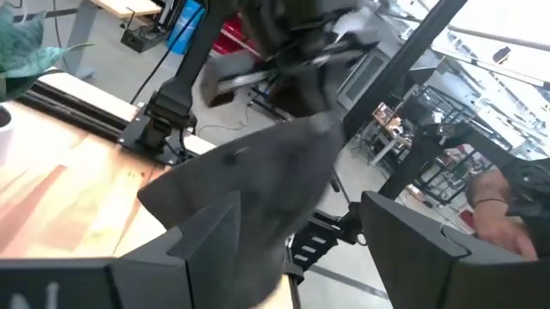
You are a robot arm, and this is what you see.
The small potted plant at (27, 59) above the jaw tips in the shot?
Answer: yes
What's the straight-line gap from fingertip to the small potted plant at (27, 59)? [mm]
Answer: 440mm
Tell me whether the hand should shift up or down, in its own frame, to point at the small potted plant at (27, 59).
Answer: up
